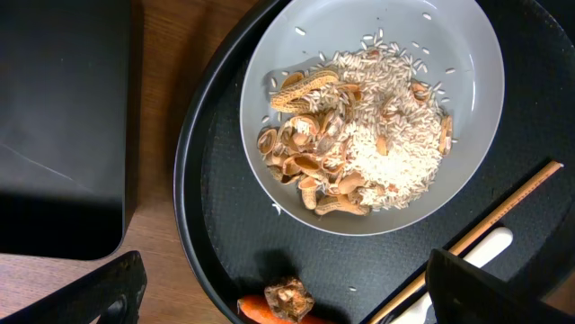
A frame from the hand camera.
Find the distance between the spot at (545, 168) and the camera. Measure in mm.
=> 252 millimeters or so.
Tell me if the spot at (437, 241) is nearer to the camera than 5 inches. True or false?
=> False.
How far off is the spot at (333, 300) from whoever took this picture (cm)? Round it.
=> Approximately 28 centimeters.
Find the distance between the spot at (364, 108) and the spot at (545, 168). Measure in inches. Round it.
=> approx 7 inches
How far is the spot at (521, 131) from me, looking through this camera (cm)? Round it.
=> That's 24 centimeters.
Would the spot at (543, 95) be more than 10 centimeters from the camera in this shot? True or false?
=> True.
